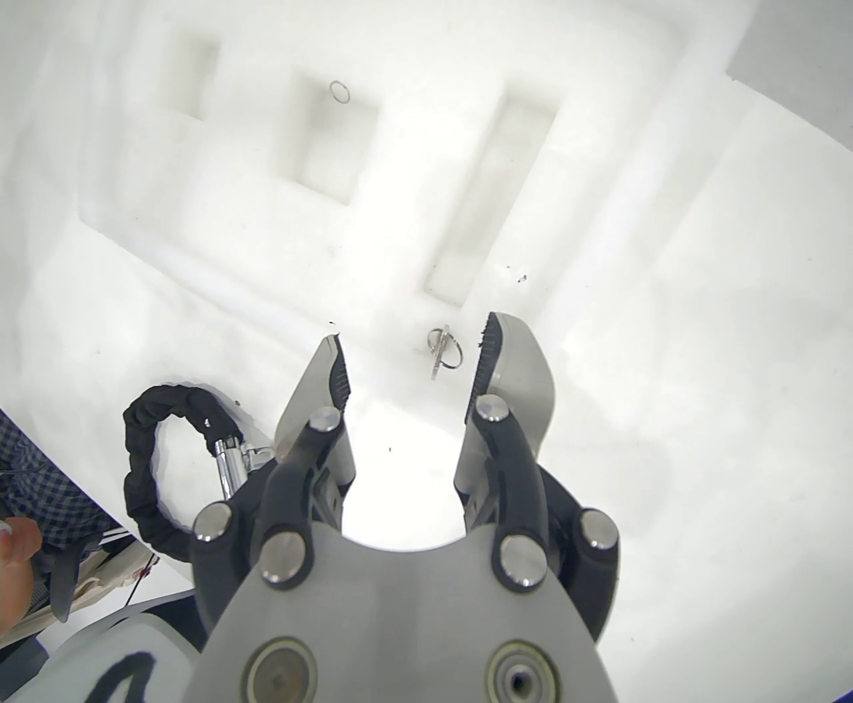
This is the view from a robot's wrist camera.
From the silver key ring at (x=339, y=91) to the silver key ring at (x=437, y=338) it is 11.9 centimeters.
